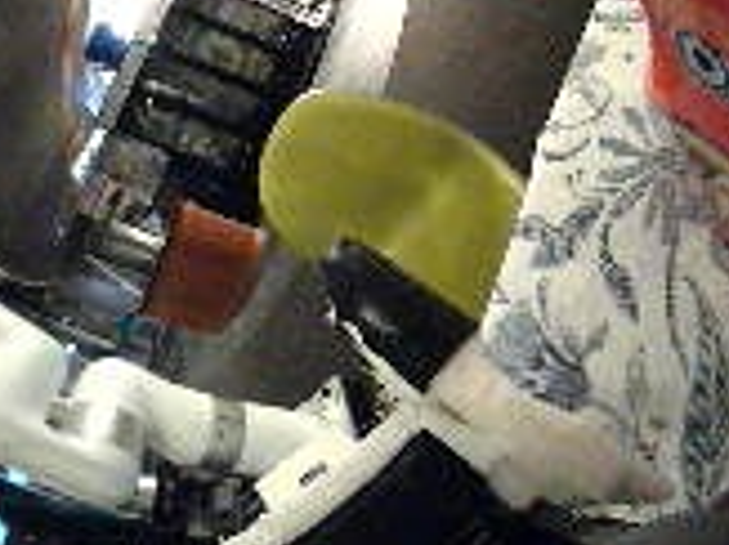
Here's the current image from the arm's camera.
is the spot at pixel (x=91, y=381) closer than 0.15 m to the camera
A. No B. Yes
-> A
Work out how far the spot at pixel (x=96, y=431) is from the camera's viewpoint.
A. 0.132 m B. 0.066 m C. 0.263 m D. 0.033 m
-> C
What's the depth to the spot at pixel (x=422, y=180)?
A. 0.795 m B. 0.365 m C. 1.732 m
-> A
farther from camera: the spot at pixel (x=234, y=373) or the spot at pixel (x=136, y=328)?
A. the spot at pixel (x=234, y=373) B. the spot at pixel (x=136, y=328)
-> B
